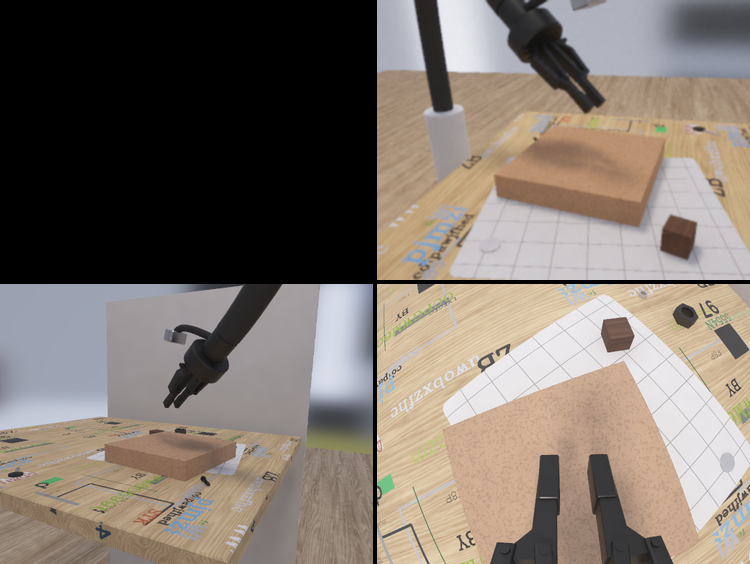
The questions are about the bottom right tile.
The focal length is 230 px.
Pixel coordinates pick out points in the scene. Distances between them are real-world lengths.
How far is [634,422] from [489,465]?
0.14 meters

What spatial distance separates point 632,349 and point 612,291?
0.357 feet

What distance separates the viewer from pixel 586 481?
0.20 metres

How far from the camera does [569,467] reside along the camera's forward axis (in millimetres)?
205

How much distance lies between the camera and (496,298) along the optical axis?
30.8 cm

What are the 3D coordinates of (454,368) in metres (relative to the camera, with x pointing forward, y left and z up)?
(0.278, 0.146, 0.075)

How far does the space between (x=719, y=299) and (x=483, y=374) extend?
0.41 metres

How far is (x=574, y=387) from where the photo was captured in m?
0.22

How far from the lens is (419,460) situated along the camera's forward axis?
24.7 centimetres

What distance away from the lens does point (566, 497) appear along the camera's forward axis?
19.8cm

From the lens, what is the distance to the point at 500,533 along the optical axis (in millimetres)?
190

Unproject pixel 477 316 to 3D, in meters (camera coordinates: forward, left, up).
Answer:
(0.299, 0.126, 0.160)

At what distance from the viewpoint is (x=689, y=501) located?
0.741 feet

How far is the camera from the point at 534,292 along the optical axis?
0.31 meters

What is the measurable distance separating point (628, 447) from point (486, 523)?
0.15 m

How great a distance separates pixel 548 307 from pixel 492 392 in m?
0.15

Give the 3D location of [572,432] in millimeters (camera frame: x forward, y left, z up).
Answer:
(213, -8, -7)
